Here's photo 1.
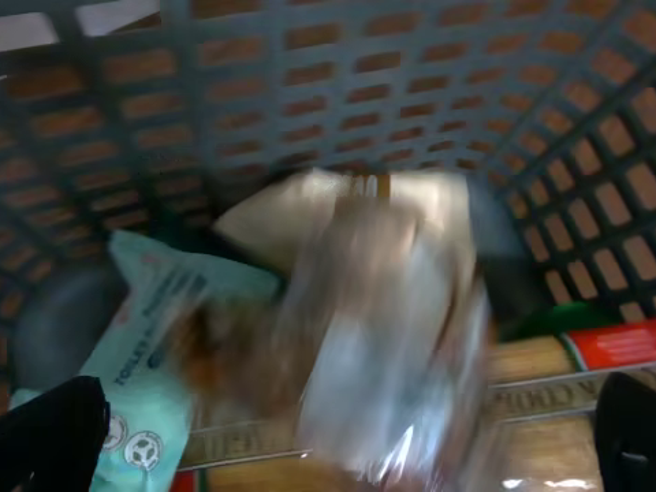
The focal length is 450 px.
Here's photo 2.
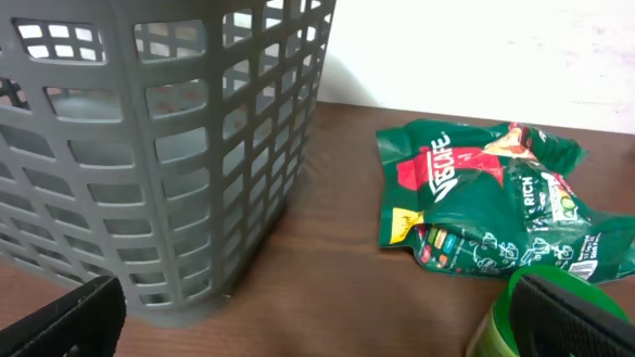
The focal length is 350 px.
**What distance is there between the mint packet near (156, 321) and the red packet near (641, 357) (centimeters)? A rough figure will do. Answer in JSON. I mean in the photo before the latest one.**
{"result_cm": 23}

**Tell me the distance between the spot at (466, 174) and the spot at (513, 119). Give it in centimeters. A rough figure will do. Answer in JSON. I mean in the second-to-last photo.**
{"result_cm": 6}

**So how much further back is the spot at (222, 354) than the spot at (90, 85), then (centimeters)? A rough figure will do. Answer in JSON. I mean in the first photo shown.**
{"result_cm": 3}

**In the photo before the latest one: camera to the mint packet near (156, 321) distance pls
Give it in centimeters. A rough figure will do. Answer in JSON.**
{"result_cm": 20}

